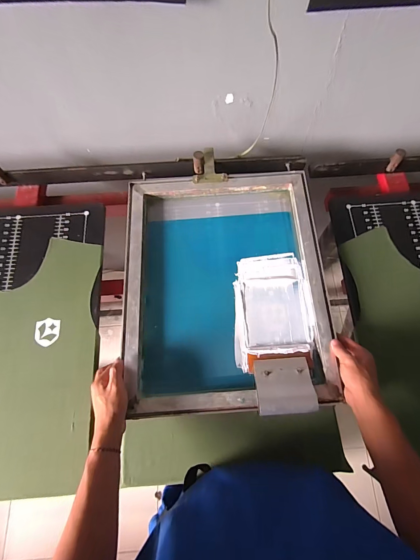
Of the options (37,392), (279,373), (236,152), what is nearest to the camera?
(279,373)

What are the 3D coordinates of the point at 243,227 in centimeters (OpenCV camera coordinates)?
(7.9, -12.2, 69.1)

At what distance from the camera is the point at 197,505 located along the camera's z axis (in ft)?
1.246

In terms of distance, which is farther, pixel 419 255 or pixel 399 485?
pixel 419 255

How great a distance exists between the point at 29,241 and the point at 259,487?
0.699m

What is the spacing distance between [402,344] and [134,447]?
0.606m

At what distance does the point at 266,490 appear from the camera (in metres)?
0.412

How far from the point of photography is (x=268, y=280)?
640mm

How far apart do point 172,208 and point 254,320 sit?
33.2 cm

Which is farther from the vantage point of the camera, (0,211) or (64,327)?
(0,211)

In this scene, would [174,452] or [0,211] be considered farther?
[0,211]

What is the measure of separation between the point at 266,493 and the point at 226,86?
2.516 ft

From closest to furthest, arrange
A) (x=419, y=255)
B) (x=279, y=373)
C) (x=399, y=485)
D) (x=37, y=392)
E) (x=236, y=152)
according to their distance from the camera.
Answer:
(x=399, y=485), (x=279, y=373), (x=37, y=392), (x=419, y=255), (x=236, y=152)

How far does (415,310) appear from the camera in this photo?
64.8 cm

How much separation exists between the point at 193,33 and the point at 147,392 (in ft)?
2.244

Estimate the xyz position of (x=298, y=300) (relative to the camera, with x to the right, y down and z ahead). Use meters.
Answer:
(0.191, 0.045, 0.624)

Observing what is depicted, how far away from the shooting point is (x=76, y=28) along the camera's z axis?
1.864ft

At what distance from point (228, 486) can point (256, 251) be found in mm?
449

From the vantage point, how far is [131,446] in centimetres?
56.6

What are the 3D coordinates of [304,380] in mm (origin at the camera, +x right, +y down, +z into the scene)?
(172, 184, 530)

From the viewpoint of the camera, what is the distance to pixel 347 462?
0.545 metres

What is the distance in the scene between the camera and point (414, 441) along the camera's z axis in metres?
0.587

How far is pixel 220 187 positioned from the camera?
71.1 cm
